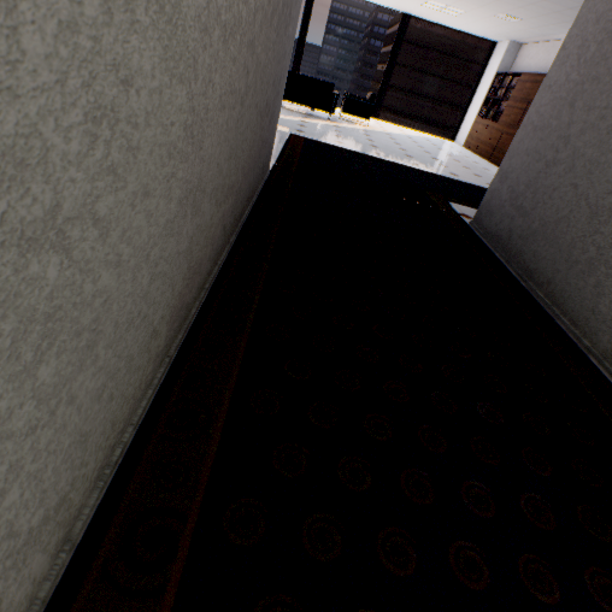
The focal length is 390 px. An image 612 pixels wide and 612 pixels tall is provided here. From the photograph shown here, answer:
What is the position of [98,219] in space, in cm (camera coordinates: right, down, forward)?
(-35, -15, 65)

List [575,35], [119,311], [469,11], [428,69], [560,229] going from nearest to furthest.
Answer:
[119,311] < [560,229] < [575,35] < [469,11] < [428,69]

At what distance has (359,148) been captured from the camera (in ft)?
23.4

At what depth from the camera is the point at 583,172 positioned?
9.34 feet

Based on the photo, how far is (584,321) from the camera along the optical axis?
2.50 meters

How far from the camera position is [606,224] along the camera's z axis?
8.29 ft

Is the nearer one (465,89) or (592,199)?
(592,199)

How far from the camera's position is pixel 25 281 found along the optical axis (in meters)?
0.49

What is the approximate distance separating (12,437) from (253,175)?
249cm

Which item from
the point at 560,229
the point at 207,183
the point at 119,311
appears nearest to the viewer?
the point at 119,311

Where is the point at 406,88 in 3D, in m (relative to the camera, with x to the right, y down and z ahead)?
(15.82, -34.44, 62.14)

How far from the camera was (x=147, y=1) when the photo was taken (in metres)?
0.65

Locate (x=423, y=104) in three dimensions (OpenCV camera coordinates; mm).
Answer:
(18808, -32492, 63196)

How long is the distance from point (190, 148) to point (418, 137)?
12332 mm

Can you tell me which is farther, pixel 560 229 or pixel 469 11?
pixel 469 11

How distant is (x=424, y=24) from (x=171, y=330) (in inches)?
2845

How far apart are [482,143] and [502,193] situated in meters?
9.27

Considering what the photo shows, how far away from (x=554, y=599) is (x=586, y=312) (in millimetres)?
1960

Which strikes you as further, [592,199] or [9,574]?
[592,199]

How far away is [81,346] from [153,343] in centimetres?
49

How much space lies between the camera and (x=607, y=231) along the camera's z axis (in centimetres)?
250

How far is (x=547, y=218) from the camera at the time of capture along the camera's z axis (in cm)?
311

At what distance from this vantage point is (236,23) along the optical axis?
127 centimetres
